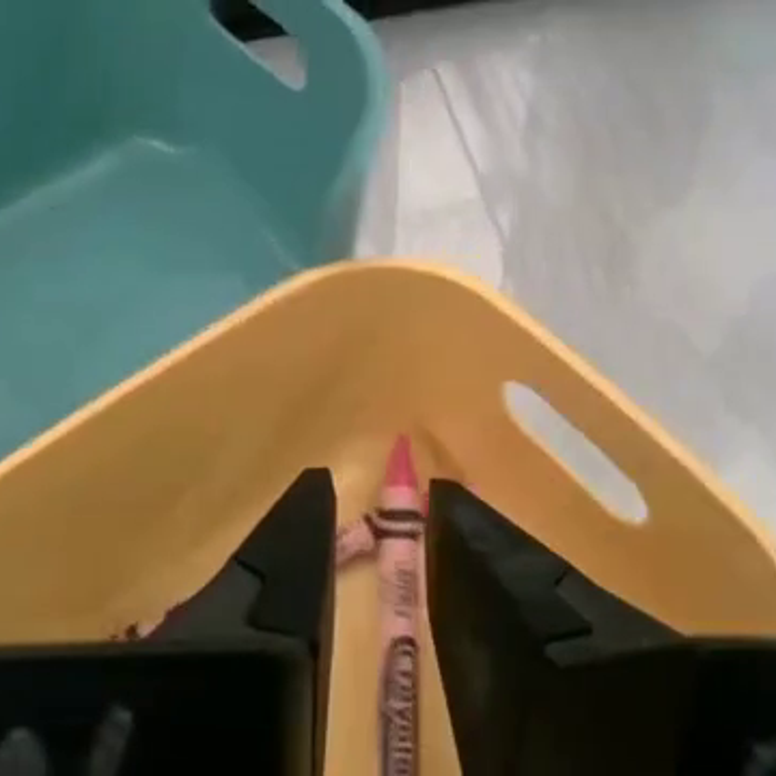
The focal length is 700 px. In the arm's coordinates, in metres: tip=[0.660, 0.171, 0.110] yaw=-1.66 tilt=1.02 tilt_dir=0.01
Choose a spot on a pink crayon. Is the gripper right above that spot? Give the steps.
Pink crayon: at (397, 593)
Spot straight below the gripper: (402, 615)
Gap right in the image ≈ 0.000 m
Gap up in the image ≈ 0.003 m
Image right, in the arm's axes = (cos(yaw), sin(yaw)) = (cos(-1.66), sin(-1.66)) = (-0.089, -0.996)
Image up, in the arm's axes = (-sin(yaw), cos(yaw)) = (0.996, -0.089)
Move = gap right × image right + gap up × image up = 0.000 × (-0.089, -0.996) + 0.003 × (0.996, -0.089) = (0.003, 0.000) m
Target = tip + move = (0.660, 0.171) + (0.003, 0.000) = (0.663, 0.171) m
Distance to move = √(0.003² + 0.000²) = 0.003 m
Lined up (within 0.02 m)? 0.003 < 0.02, so yes
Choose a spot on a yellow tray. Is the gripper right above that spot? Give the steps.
Yellow tray: at (654, 466)
Spot straight below the gripper: (402, 615)
Gap right in the image ≈ 0.043 m
Gap up in the image ≈ 0.004 m
Image right, in the arm's axes = (cos(yaw), sin(yaw)) = (cos(-1.66), sin(-1.66)) = (-0.089, -0.996)
Image up, in the arm's axes = (-sin(yaw), cos(yaw)) = (0.996, -0.089)
Move = gap right × image right + gap up × image up = 0.043 × (-0.089, -0.996) + 0.004 × (0.996, -0.089) = (0.000, -0.043) m
Target = tip + move = (0.660, 0.171) + (0.000, -0.043) = (0.660, 0.128) m
Distance to move = √(0.000² + (-0.043)²) = 0.043 m
Lined up (within 0.02 m)? 0.043 ≥ 0.02, so no
